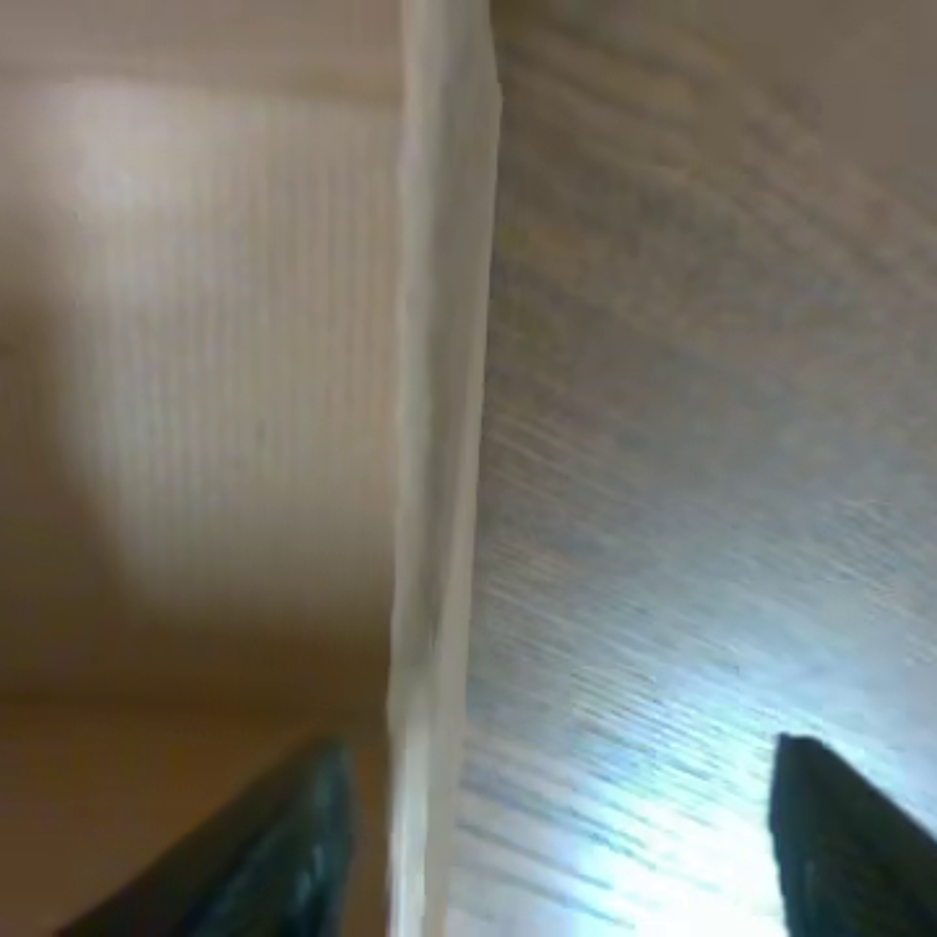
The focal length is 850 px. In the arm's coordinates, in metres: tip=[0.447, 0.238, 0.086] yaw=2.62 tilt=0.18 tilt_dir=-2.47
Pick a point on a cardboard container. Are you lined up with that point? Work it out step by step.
Cardboard container: at (118, 209)
Going straight down, the gripper lands at: (538, 516)
Gap right in the picture ≈ -0.082 m
Gap up in the picture ≈ 0.065 m
Picture right, in the arm's axes = (cos(yaw), sin(yaw)) = (cos(2.62), sin(2.62)) = (-0.867, 0.498)
Picture up, in the arm's axes = (-sin(yaw), cos(yaw)) = (-0.498, -0.867)
Move = gap right · picture right + gap up · picture up = -0.082 · (-0.867, 0.498) + 0.065 · (-0.498, -0.867) = (0.039, -0.097) m
Target = tip + move = (0.447, 0.238) + (0.039, -0.097) = (0.486, 0.141) m
Distance to move = √(0.039² + (-0.097)²) = 0.105 m
Lined up (within 0.02 m)? 0.105 ≥ 0.02, so no
